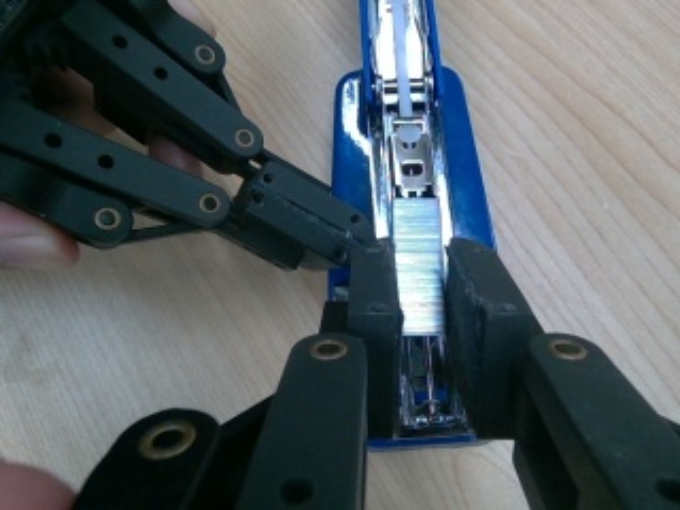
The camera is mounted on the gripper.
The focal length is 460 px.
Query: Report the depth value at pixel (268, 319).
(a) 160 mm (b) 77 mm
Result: a
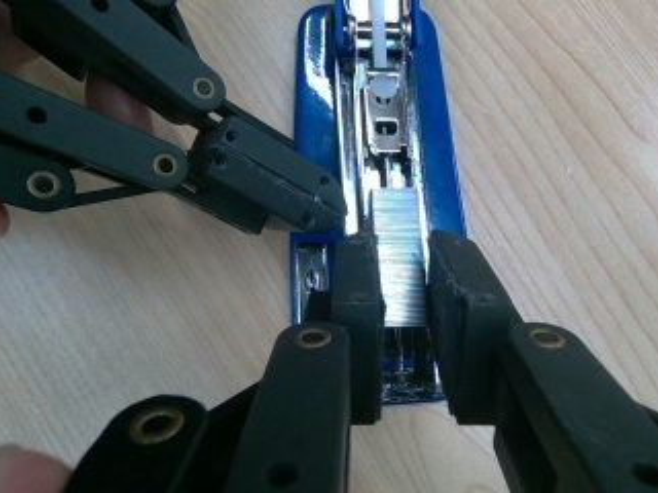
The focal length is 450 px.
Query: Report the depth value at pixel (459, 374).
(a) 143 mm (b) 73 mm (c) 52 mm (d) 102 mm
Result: b
